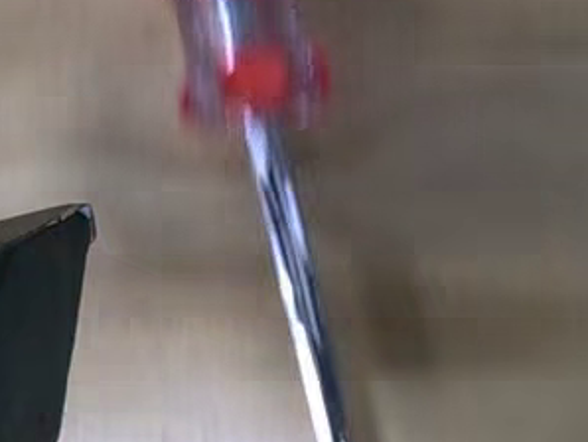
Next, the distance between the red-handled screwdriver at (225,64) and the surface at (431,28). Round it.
4 cm
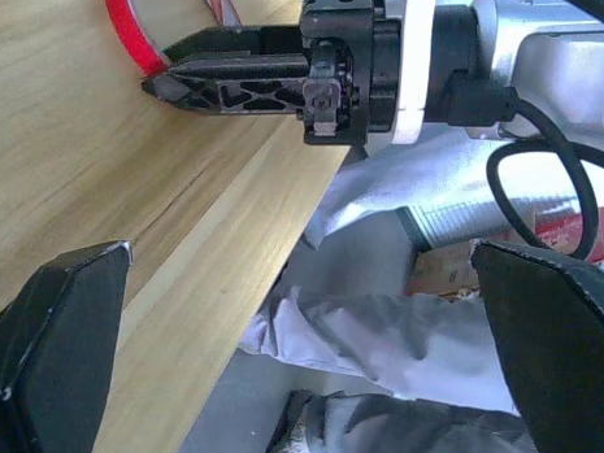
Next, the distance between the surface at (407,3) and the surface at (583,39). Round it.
7 cm
